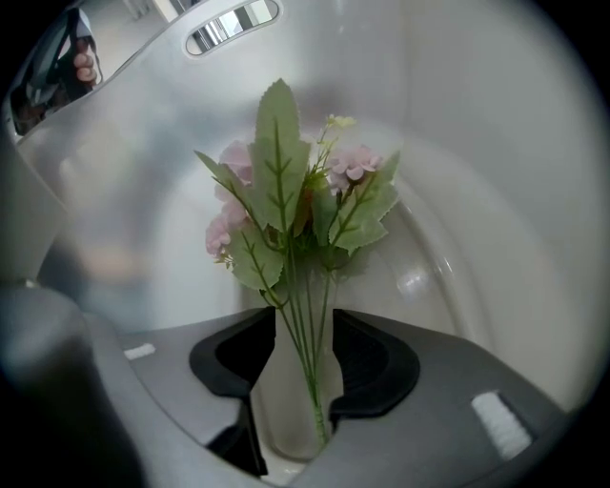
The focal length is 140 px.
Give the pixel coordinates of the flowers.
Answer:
(279,161)

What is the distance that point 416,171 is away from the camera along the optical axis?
0.171 meters

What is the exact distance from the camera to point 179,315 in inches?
6.77

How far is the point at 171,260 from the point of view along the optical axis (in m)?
0.221
